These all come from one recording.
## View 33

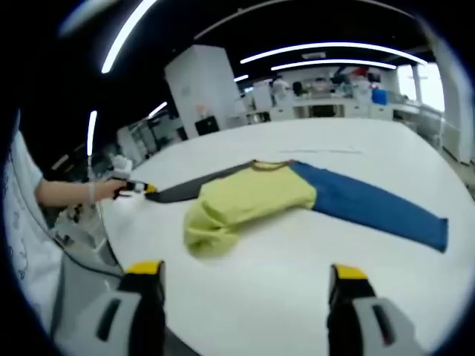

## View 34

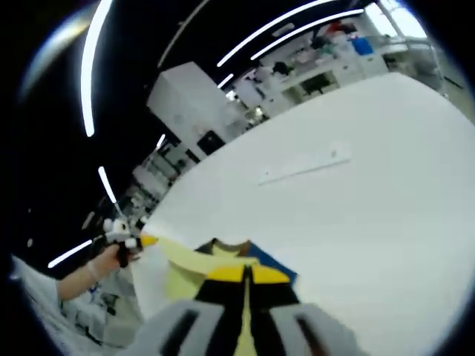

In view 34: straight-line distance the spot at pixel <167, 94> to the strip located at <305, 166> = 122.1in.
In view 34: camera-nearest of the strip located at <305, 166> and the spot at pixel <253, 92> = The strip located at <305, 166>.
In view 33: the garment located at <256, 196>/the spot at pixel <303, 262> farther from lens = The garment located at <256, 196>.
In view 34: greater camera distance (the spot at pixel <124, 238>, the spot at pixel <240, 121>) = The spot at pixel <240, 121>.
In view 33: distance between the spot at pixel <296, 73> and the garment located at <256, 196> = 254.0in.
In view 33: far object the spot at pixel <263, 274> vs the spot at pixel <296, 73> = The spot at pixel <296, 73>.
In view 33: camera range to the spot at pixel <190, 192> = 18.4in.
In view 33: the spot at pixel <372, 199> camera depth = 9.0in.
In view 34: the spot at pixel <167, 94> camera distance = 89.7in.
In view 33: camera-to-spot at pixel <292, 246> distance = 8.6in.
